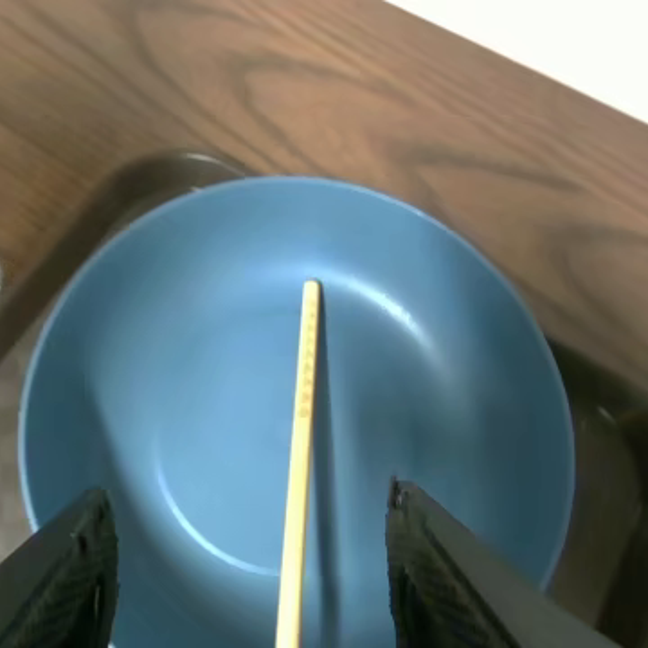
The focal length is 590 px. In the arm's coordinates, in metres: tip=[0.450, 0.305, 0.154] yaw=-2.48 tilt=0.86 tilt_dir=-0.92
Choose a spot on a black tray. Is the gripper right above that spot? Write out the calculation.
Black tray: pixel (634, 501)
Going straight down, the gripper lands at: (237, 566)
Gap right in the image ≈ 0.173 m
Gap up in the image ≈ 0.027 m
Image right, in the arm's axes = (cos(yaw), sin(yaw)) = (cos(-2.48), sin(-2.48)) = (-0.789, -0.614)
Image up, in the arm's axes = (-sin(yaw), cos(yaw)) = (0.614, -0.789)
Move = gap right * image right + gap up * image up = 0.173 * (-0.789, -0.614) + 0.027 * (0.614, -0.789) = (-0.120, -0.128) m
New position = tip + move = (0.450, 0.305) + (-0.120, -0.128) = (0.330, 0.177) m
Distance to move = sqrt((-0.120)^2 + (-0.128)^2) = 0.175 m
Lined up (within 0.02 m)? 0.175 >= 0.02, so no
